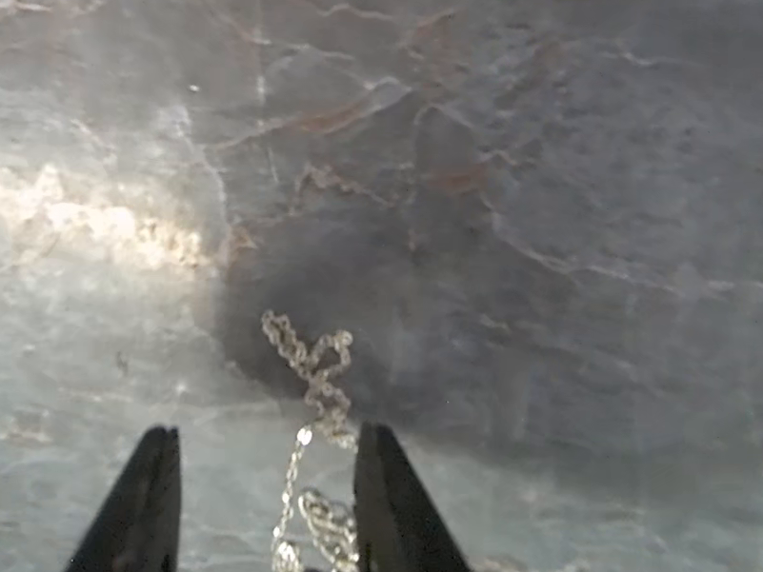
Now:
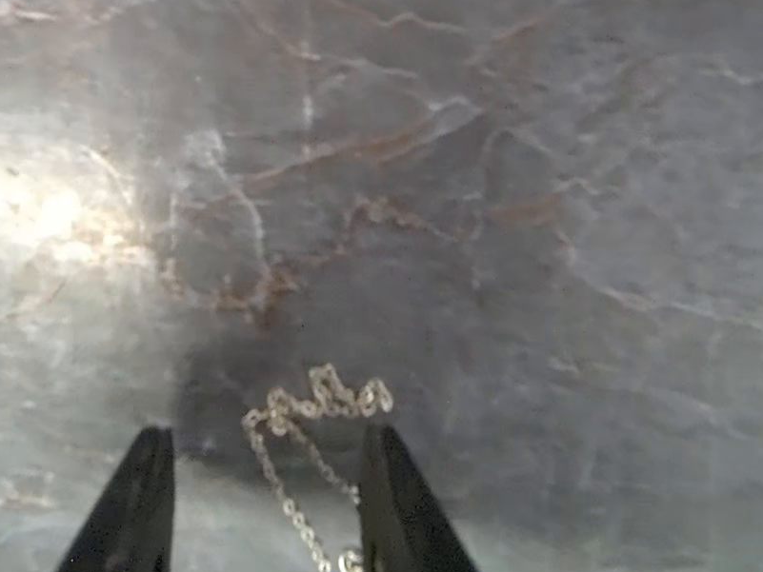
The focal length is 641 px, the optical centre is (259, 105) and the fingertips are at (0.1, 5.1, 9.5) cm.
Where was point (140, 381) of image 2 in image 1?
[122, 328]
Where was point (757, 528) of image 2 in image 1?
[684, 484]
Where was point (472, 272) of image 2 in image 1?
[409, 235]
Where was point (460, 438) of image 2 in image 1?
[404, 389]
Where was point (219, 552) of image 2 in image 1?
[193, 490]
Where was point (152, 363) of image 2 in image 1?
[132, 312]
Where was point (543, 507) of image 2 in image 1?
[482, 457]
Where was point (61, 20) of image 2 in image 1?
[54, 11]
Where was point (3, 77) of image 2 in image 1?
[7, 59]
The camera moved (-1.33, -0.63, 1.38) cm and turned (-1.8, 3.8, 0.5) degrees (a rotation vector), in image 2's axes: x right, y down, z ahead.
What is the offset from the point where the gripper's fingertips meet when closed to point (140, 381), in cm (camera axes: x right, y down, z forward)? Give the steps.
Match in image 1: (122, 328)
Lens distortion: small
Without the rotation = (122, 328) rotated by (1.8, -3.8, -0.5) degrees = (80, 310)
Shift in y = 310 - 381 = -71 px
Pixels from centre = 310 - 105 = 205 px
Depth = (focal length · move down - pixels from centre · move ahead) / shift = (641 · (-0.63) - 205 · 1.38) / (-71) = (-403.83 - 282.9) / (-71) = -686.73 / (-71) = 9.7 cm
Right of the camera ≈ -1.8 cm
Down from the camera ≈ 3.9 cm
Offset = (right, down, depth) - fingertips = (-1.8, 3.9, 9.7) - (0.1, 5.1, 9.5) = (-1.9, -1.2, 0.2) cm
If I closed now, would that point be between the fingertips? maybe
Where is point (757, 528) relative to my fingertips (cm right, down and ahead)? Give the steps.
Match in image 1: (684, 484)
Lens distortion: small
Without the rotation = (684, 484) rotated by (1.8, -3.8, -0.5) degrees = (622, 440)
Shift in x = 622 - 757 = -135 px
Pixels from centre = 622 - 259 = 363 px
Depth = (focal length · move right - pixels from centre · move ahead) / shift = (641 · (-1.33) - 363 · 1.38) / (-135) = (-852.53 - 500.94) / (-135) = -1353.47 / (-135) = 10.0 cm
Right of the camera ≈ 7.8 cm
Down from the camera ≈ 6.2 cm
Offset = (right, down, depth) - fingertips = (7.8, 6.2, 10.0) - (0.1, 5.1, 9.5) = (7.7, 1.1, 0.5) cm
If I closed now, would that point be between the fingertips? no
